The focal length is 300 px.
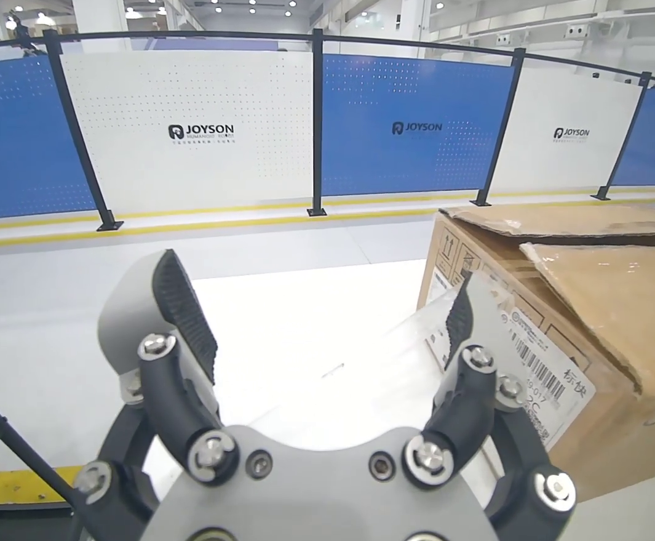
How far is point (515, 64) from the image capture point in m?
1.970

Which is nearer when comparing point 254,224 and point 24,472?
point 24,472

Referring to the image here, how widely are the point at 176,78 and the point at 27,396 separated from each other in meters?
1.710

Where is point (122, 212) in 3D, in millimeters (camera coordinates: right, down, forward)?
(-1431, -402, 1947)

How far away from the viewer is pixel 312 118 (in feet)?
6.250

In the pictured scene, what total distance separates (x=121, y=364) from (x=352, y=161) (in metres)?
2.225

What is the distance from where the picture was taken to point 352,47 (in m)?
1.776

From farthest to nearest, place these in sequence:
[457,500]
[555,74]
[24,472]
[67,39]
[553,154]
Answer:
[553,154]
[555,74]
[67,39]
[24,472]
[457,500]

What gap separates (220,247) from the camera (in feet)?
5.861

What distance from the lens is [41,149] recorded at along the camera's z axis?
63.29 inches

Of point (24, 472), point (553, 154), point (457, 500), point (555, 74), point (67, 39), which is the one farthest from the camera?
point (553, 154)

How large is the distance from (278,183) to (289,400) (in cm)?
196.7

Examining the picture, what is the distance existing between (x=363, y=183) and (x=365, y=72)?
0.739 meters

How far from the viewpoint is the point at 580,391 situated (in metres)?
0.177

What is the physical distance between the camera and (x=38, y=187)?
1.708 metres

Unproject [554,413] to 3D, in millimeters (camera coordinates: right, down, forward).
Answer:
(152, 96, 195)

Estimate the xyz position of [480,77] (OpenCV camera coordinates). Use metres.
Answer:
(1.071, -1.353, 1.979)

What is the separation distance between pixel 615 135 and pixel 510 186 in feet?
3.579

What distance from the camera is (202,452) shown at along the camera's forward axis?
0.062 m

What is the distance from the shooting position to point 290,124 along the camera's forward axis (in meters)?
1.895

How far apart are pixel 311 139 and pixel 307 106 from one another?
209mm

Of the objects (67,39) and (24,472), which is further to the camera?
(67,39)
